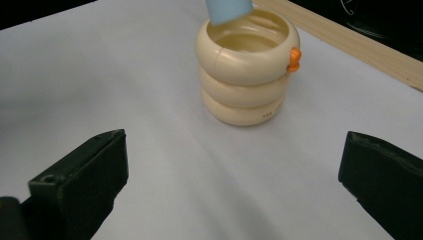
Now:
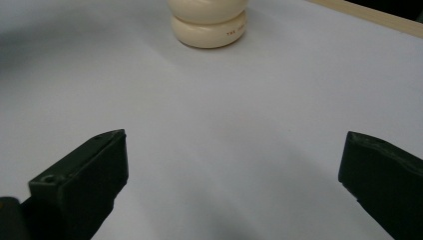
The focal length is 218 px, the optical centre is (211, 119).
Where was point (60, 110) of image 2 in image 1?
hidden
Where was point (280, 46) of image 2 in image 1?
[320, 128]
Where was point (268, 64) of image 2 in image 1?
[306, 156]
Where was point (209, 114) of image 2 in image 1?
[238, 227]
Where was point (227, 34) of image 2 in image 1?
[262, 116]
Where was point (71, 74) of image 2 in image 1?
hidden
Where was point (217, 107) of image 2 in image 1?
[248, 218]
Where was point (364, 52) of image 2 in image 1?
[420, 147]
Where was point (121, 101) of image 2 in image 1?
[145, 194]
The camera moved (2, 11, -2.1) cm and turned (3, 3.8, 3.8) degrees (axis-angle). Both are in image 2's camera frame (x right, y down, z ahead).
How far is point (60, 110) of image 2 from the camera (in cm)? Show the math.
In image 1: hidden, so can't triangulate
Estimated depth ≈ 22.6 cm
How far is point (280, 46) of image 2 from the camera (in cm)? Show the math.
In image 1: (320, 128)
Lens distortion: small
With the camera's turn undone = (320, 128) rotated by (-3, -3.8, -3.8) degrees = (303, 132)
Disparity in y = 132 - 46 = 86 px
Pixels from centre = 132 - 119 = 13 px
Depth = (focal length * move down - pixels from centre * move ahead) / disparity = (218 * 11 - 13 * (-2.1)) / 86 = (2398 - (-27.3)) / 86 = 2425.3 / 86 = 28.2 cm
